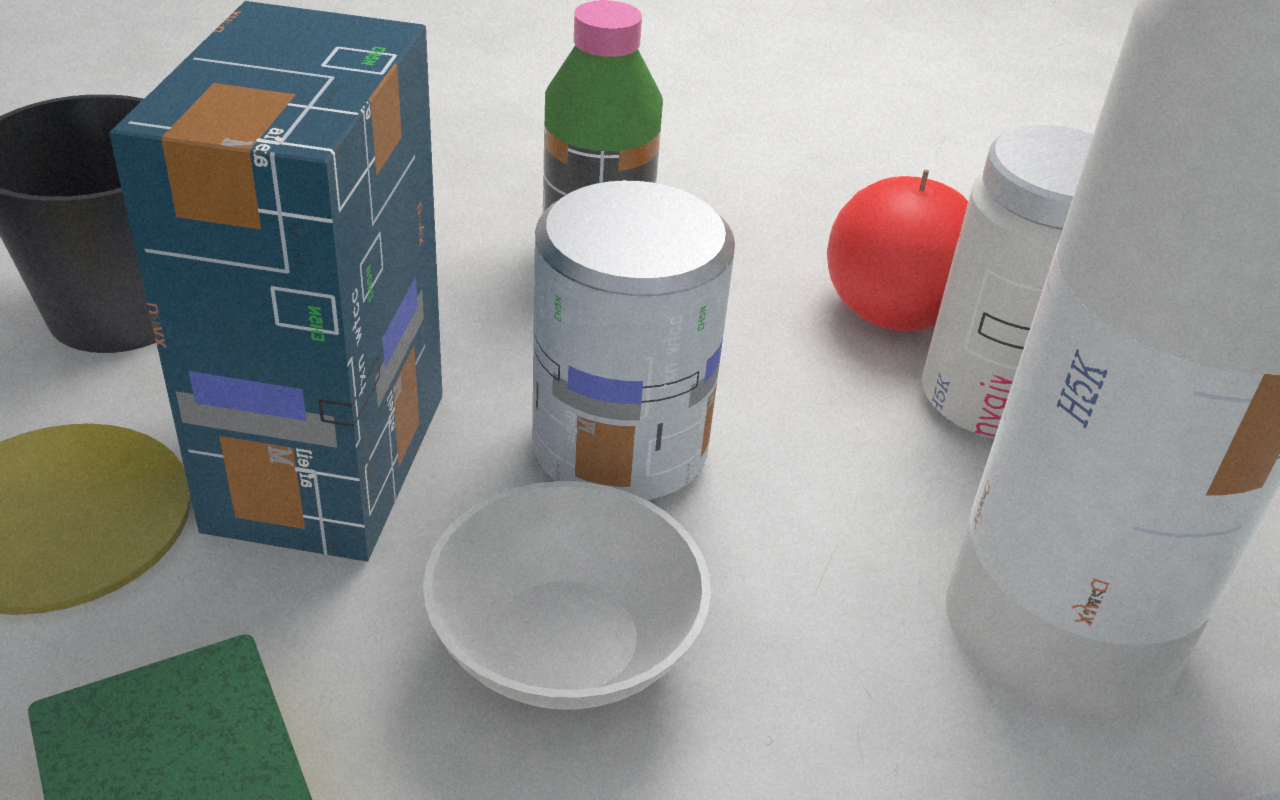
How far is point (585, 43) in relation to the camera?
1.840 feet

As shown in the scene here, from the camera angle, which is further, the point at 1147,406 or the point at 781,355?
the point at 781,355

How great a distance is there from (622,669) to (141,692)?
0.514 feet

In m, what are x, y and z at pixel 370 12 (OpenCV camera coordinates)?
(-0.181, -0.260, 0.858)

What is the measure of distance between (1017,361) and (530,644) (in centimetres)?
23.1

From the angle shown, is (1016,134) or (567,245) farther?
(1016,134)

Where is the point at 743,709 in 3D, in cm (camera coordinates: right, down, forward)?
(3.6, 10.7, 44.2)

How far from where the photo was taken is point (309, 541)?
1.575 feet

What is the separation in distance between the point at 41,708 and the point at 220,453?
0.105 m

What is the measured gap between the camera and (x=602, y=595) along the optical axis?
1.550 feet

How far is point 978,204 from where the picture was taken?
1.671 feet

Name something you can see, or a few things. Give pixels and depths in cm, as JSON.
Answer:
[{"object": "box", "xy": [291, 269], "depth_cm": 40.0}, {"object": "can", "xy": [628, 335], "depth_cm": 45.6}]

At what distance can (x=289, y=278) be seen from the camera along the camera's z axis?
0.402 metres

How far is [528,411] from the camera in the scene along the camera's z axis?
555mm

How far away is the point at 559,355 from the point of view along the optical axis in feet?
1.559

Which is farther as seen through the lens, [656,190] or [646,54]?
[646,54]

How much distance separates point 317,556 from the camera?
19.03 inches

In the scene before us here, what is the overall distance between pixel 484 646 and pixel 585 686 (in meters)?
0.038
